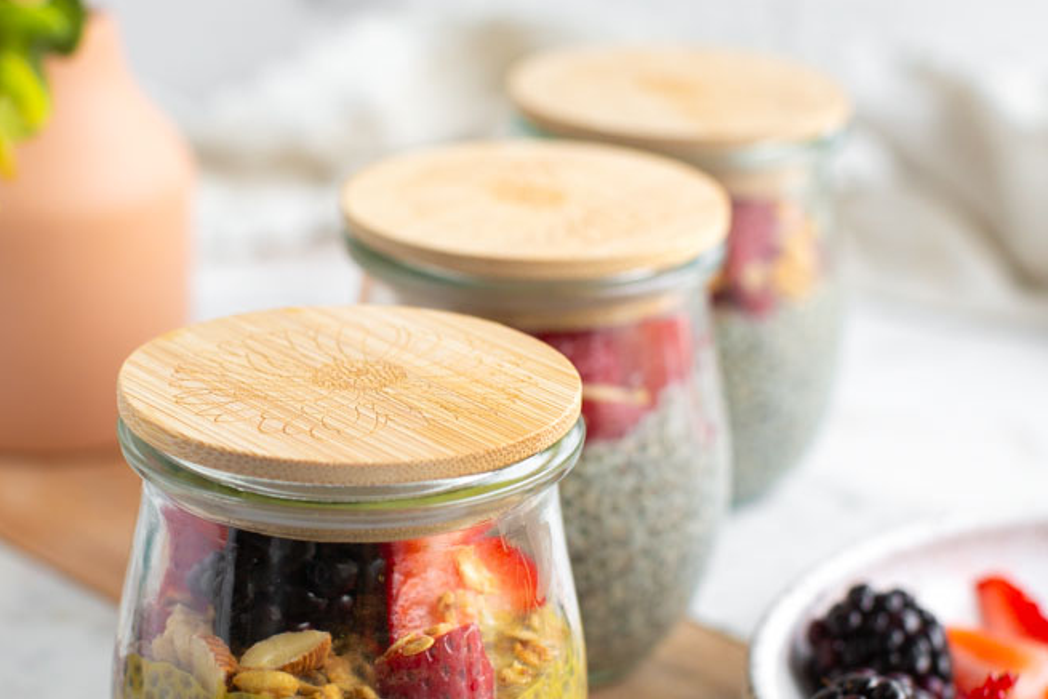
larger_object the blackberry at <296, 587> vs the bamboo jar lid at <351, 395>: the bamboo jar lid
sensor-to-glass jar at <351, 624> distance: 17in
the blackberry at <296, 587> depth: 17in
